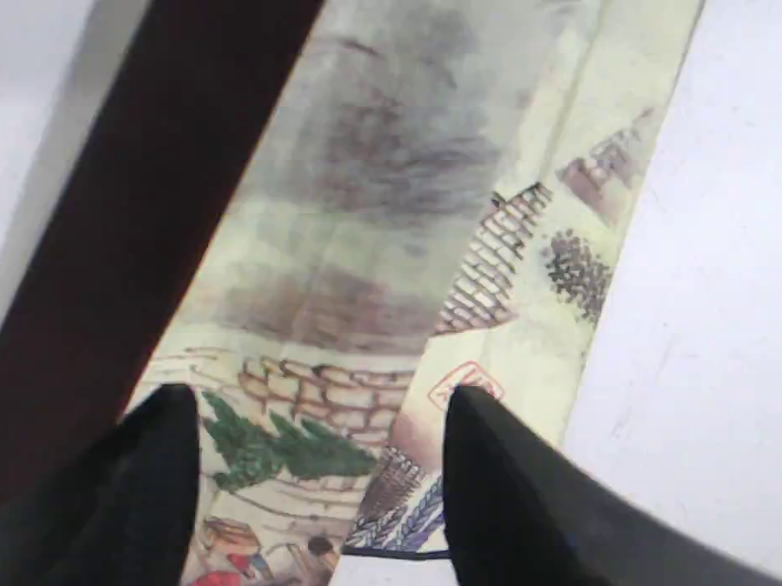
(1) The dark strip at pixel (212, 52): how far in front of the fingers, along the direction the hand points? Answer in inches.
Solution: 0.3
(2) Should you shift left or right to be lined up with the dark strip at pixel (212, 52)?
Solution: left
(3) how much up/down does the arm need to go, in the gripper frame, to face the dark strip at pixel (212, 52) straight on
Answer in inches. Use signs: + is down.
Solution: -2.3
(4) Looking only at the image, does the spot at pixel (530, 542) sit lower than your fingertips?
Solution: yes
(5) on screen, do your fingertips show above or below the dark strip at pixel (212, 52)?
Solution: below
